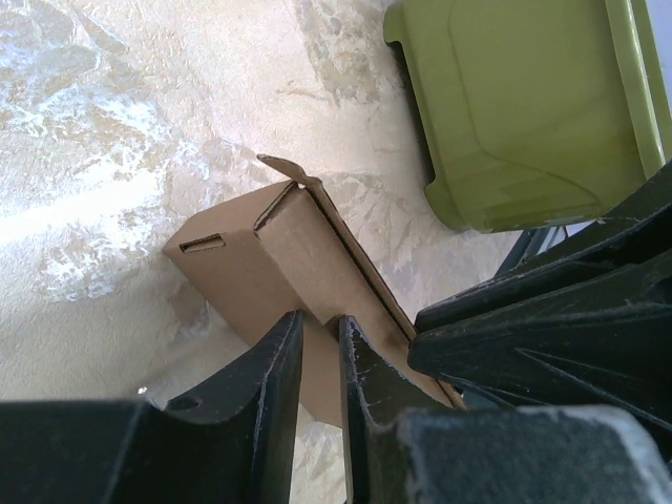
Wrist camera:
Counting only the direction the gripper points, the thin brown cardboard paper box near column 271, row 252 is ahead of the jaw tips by 7 mm.
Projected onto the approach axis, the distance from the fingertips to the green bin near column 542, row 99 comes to 182 mm.
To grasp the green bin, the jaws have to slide right.
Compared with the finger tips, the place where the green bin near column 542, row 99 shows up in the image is higher.
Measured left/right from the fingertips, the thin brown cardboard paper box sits 15 mm left.
